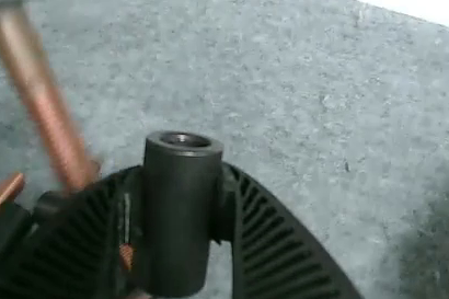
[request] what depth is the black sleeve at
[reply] 11.7 cm
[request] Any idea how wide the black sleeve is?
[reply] 1.8 cm
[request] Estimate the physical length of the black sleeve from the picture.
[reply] 4.0 cm
